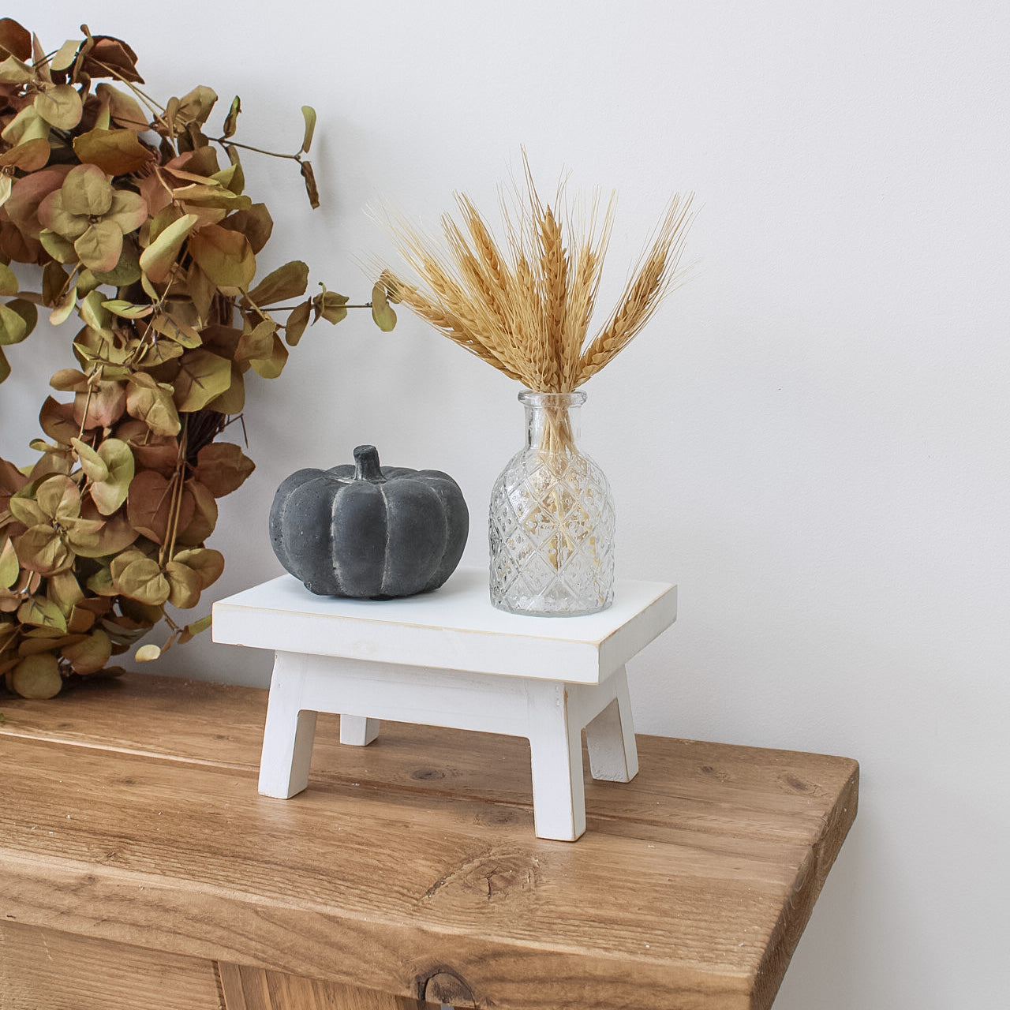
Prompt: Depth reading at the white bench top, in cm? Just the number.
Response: 79.1

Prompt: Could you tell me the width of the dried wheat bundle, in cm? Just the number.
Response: 14.9

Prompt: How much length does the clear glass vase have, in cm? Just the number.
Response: 11.4

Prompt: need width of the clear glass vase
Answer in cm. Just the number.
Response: 6.5

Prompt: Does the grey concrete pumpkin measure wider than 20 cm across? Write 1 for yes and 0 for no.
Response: 0

